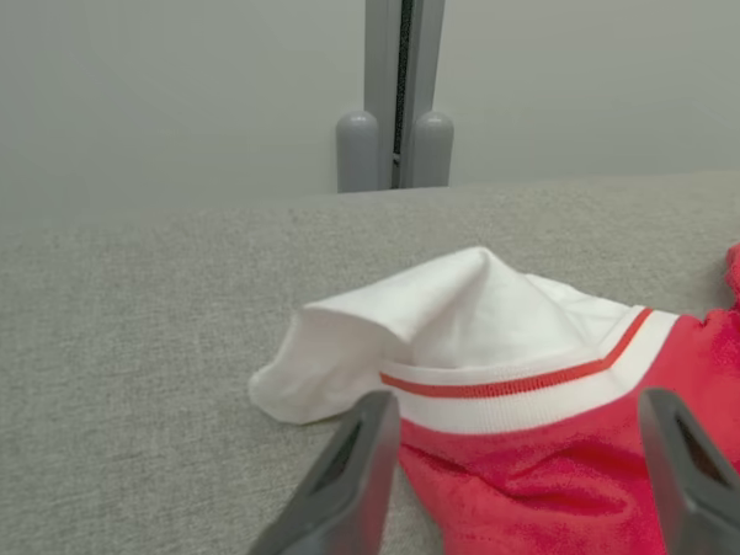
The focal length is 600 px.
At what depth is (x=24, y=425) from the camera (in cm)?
19.4

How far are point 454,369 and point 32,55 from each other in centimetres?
48.2

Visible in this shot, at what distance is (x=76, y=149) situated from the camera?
1.884ft

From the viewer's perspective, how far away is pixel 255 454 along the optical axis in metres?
0.182

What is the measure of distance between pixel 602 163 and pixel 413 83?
242 millimetres

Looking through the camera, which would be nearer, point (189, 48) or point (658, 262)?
point (658, 262)

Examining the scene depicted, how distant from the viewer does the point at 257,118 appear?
23.04 inches

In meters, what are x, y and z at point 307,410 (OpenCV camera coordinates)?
(-0.018, 0.039, 0.183)

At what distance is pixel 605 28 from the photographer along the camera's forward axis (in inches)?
22.68

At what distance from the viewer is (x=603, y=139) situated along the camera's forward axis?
2.170ft

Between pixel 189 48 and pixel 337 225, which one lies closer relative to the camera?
pixel 337 225

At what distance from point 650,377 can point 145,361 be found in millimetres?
159

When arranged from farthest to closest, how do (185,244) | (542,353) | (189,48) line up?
(189,48)
(185,244)
(542,353)

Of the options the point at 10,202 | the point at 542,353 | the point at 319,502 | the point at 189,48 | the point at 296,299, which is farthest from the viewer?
the point at 10,202

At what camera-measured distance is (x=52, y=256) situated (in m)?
0.264

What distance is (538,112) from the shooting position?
2.055 ft

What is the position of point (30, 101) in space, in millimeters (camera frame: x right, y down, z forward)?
(-244, -127, 542)

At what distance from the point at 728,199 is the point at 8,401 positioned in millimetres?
336

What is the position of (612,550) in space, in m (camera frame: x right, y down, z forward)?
(0.056, 0.065, 0.129)

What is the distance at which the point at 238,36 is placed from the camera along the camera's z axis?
0.535m

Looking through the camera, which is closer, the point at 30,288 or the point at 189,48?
the point at 30,288

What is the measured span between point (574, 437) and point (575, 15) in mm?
527

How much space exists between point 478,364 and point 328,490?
0.072 meters
